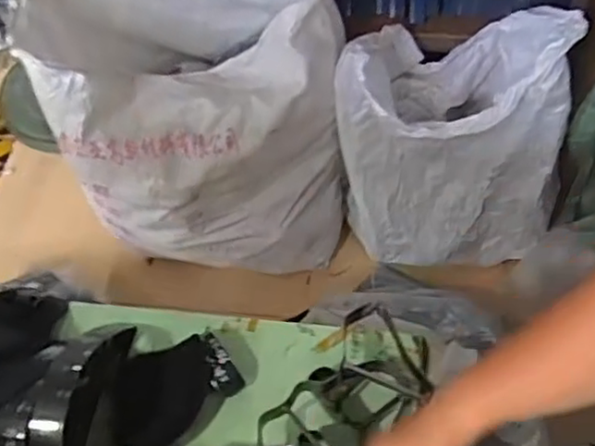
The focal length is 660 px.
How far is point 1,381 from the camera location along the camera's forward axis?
2.247ft

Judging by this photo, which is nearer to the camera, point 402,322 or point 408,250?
point 402,322

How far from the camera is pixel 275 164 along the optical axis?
1.47 meters

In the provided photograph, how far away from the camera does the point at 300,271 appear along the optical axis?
5.886 feet

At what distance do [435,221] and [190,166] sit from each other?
23.70 inches

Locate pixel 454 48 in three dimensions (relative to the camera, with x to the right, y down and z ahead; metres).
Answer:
(0.366, -0.399, 1.545)

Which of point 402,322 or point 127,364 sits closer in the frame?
point 127,364

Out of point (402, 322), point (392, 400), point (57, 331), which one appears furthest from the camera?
point (402, 322)

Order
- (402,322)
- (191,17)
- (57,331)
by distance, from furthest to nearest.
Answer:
(191,17) > (402,322) > (57,331)

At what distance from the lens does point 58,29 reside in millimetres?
1382

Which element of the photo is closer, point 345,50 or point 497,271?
point 345,50

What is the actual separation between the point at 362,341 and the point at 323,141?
780 millimetres

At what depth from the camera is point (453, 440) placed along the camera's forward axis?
500 millimetres

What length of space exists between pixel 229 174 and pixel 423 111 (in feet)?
1.57

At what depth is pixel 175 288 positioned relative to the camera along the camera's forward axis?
1754 mm

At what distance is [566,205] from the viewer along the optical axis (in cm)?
153.0

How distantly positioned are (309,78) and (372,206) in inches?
15.44

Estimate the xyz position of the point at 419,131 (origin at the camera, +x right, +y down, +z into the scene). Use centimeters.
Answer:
(25.3, -18.3, 135.1)

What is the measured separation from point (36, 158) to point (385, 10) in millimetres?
1038

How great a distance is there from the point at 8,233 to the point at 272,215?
0.77m

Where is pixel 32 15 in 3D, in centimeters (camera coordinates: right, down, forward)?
(-45.6, -35.8, 127.7)

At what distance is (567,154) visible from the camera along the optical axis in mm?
1459

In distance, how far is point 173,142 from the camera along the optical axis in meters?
1.40
